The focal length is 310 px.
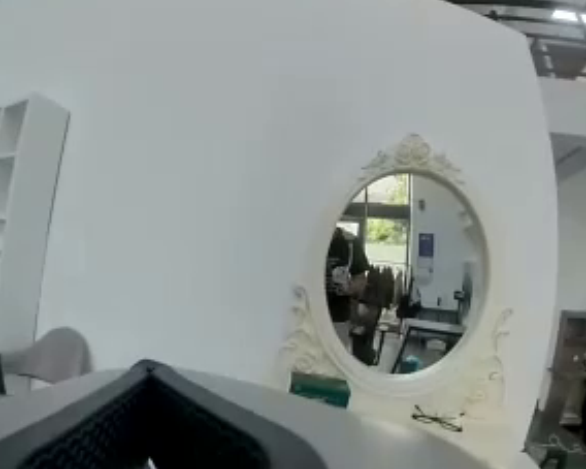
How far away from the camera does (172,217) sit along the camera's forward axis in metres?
1.07

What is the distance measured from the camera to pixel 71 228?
1145 millimetres

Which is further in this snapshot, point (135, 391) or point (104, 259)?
point (104, 259)

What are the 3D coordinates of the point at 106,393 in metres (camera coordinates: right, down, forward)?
(-0.053, 0.051, 0.079)

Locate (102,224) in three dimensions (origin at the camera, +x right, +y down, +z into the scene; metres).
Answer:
(-0.775, -0.035, 1.121)

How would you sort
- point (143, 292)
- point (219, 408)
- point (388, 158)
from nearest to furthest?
point (219, 408), point (388, 158), point (143, 292)

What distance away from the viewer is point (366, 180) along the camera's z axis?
0.95 m

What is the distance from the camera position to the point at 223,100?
1.09 metres

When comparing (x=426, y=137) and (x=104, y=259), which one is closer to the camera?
(x=426, y=137)

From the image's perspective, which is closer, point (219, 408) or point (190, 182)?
point (219, 408)

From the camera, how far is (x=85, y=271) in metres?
1.11

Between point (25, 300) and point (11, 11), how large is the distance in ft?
8.46

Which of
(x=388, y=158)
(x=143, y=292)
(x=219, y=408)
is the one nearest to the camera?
(x=219, y=408)

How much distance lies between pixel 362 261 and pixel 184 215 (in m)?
0.60

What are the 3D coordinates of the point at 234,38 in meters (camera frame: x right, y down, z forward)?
(-0.178, -0.775, 1.107)

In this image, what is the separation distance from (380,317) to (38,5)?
286.2 centimetres

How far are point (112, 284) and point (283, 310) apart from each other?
678 millimetres

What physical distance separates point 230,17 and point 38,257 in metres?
1.41

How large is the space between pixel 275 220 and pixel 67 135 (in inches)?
44.92

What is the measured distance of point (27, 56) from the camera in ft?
4.46

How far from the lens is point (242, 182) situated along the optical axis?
1.04m

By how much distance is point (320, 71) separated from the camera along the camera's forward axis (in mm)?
1041

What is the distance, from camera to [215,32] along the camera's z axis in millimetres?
1122
